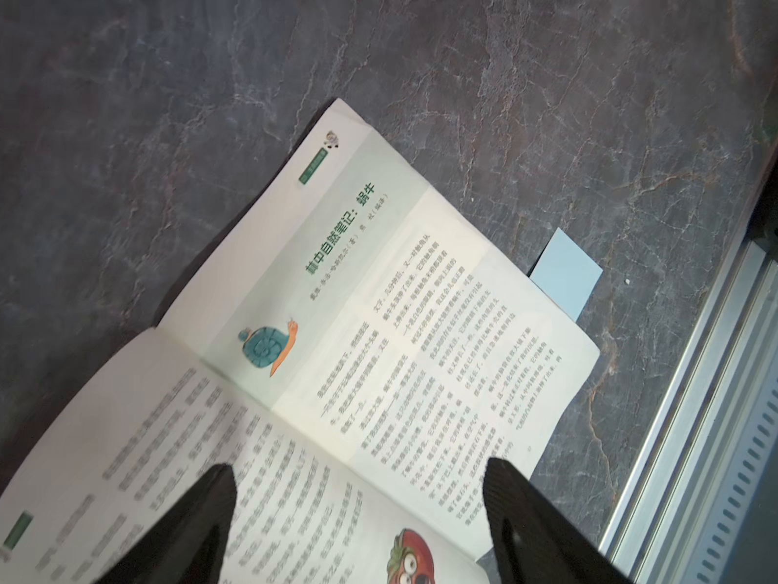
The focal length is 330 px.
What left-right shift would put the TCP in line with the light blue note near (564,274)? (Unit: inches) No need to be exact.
6 in to the right

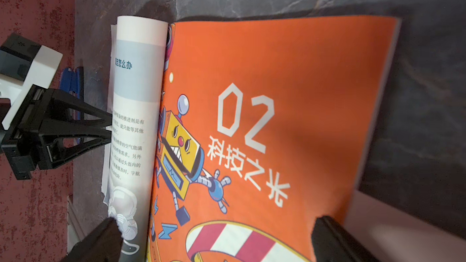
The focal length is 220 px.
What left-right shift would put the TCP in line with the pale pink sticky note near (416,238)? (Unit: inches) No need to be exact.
3 in to the right

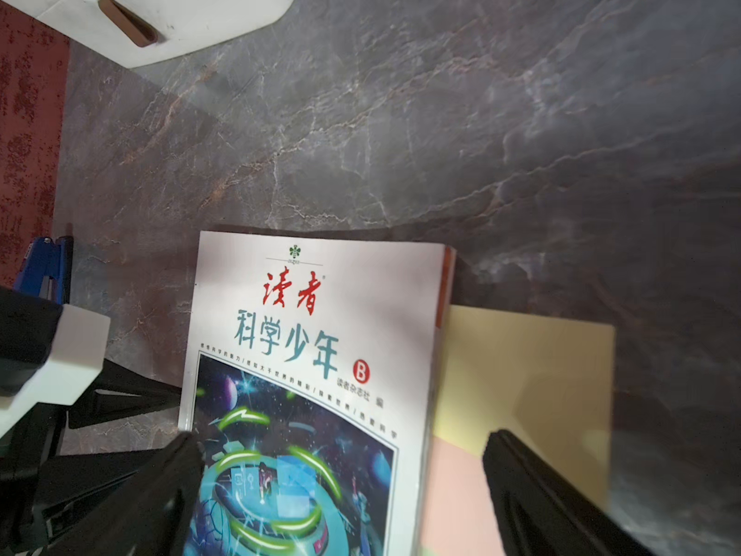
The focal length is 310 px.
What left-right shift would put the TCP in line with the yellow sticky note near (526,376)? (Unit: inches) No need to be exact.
3 in to the right

